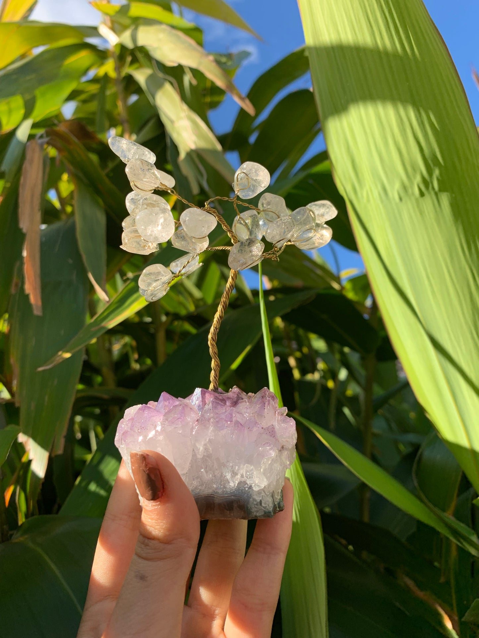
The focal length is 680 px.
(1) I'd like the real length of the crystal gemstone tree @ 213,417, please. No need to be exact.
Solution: 129 mm
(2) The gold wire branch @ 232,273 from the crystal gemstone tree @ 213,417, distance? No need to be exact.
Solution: 56 mm
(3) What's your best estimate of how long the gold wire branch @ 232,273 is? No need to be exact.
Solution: 72 mm
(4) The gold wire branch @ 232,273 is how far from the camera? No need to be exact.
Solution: 251 mm
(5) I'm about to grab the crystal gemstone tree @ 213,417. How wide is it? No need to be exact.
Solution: 90 mm
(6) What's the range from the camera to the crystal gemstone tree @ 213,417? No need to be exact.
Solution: 227 mm
